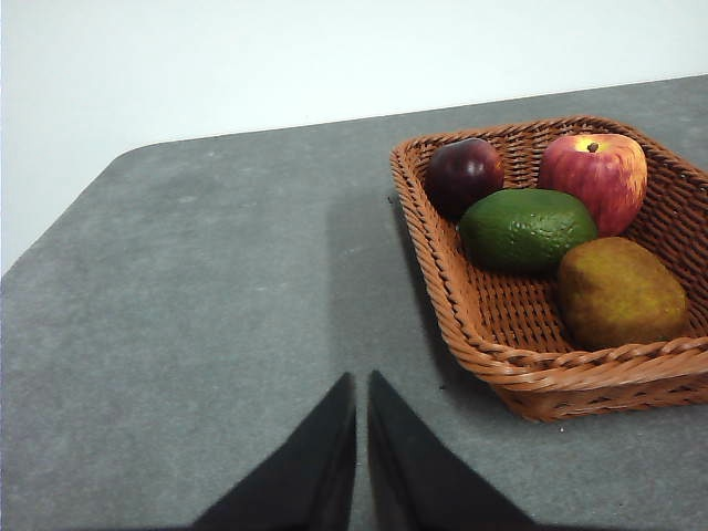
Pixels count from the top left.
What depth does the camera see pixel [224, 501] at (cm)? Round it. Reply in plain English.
Along the camera's viewing axis, pixel [224, 501] is 7 centimeters out.

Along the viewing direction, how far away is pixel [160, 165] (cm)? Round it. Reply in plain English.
Pixel [160, 165] sits 64 centimeters from the camera.

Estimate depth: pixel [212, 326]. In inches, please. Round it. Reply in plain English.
The depth of pixel [212, 326] is 13 inches.

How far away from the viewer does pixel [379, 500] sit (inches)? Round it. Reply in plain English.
Seen from the camera, pixel [379, 500] lies at a depth of 4 inches.

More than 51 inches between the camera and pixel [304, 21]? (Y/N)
N

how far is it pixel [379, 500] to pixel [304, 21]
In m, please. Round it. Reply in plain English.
Taking depth into account, pixel [379, 500] and pixel [304, 21] are 0.64 meters apart.

